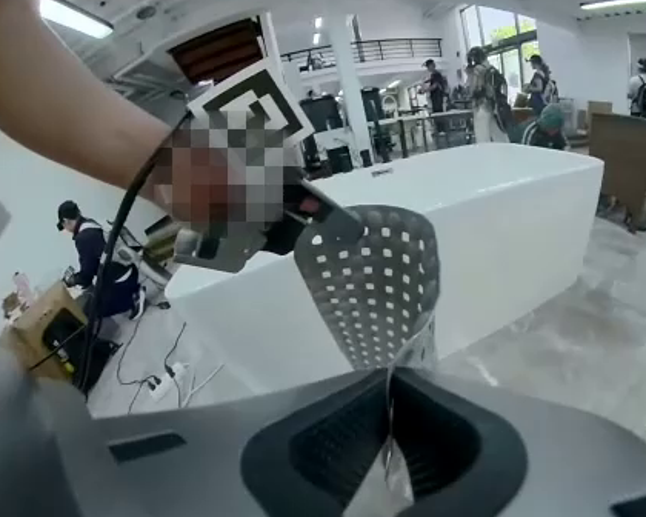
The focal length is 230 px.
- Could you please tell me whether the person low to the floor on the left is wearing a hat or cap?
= Yes, that person is wearing a dark cap.
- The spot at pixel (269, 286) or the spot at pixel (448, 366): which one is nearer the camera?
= spot at pixel (269, 286)
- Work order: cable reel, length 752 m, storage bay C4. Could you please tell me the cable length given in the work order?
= 752 m
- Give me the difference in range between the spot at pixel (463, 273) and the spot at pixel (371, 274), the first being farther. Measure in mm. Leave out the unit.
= 281
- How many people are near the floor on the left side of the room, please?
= Just one
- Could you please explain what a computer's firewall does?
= A firewall monitors network traffic and blocks connections that its rules don't allow.
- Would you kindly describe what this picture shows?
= A hand holds a device with a perforated grey piece in front of a large white bathtub-like object, while several people work in a bright, spacious room behind it.
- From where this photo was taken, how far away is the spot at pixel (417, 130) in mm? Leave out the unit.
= 2996
